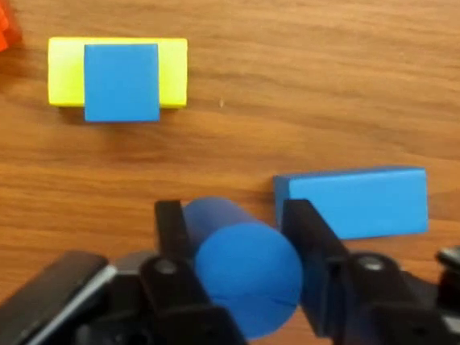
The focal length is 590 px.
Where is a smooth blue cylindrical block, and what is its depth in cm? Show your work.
Pixel: (246, 257)
Opposite edges: (188, 204), (291, 314)
Apparent span = sqrt((291 - 188)^2 + (314 - 204)^2) = 151 px
Actual span: about 4.1 cm
Depth = focal length * actual span / apparent span = 590 * 4.1 / 151 = 16.0 cm
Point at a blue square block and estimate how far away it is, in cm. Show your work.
Pixel: (121, 66)
Opposite edges: (121, 44), (121, 121)
Apparent span = 121 - 44 = 77 px
Actual span: about 3.0 cm
Depth = focal length * actual span / apparent span = 590 * 3.0 / 77 = 23.0 cm
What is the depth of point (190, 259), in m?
0.132
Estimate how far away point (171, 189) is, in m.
0.298
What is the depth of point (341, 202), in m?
0.266
